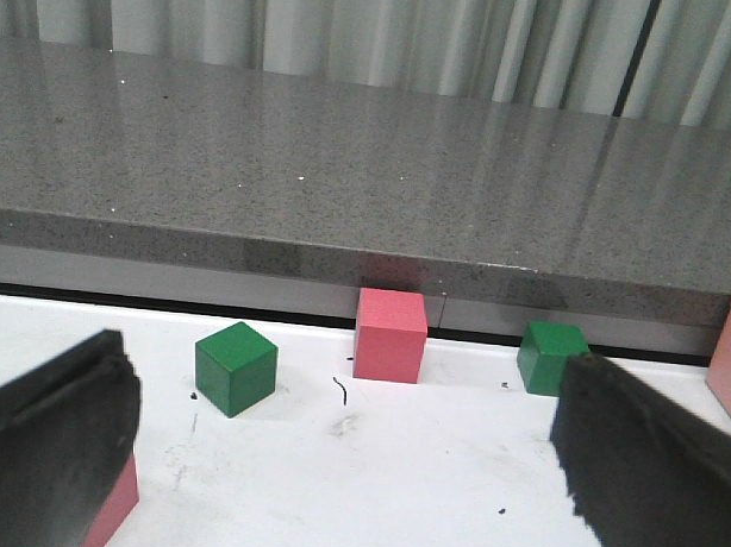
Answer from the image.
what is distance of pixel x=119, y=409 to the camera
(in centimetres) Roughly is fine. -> 9
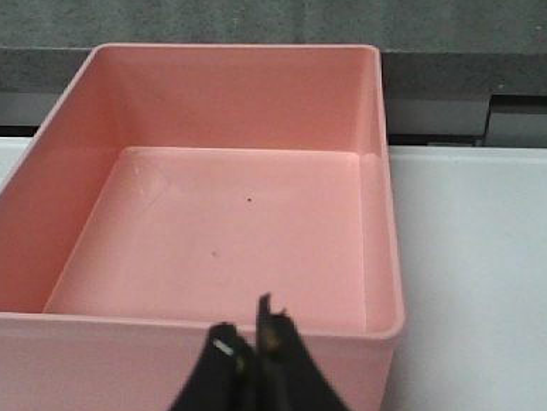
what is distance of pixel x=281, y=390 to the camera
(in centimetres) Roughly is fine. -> 9
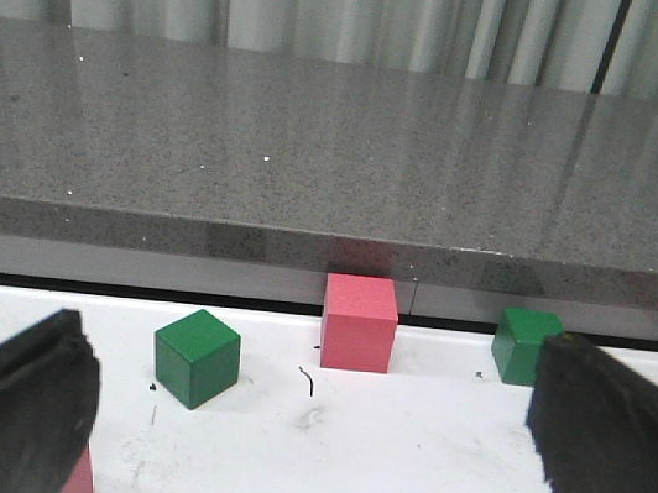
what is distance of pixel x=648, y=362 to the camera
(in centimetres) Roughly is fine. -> 59
